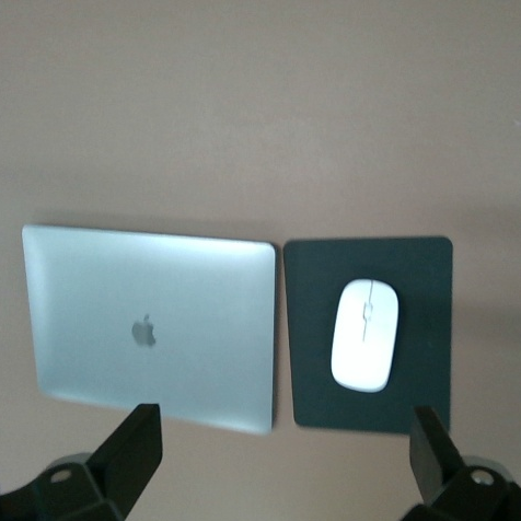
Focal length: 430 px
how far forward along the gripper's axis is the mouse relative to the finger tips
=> 240 millimeters.
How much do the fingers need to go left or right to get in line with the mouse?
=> 63 millimeters to the right.
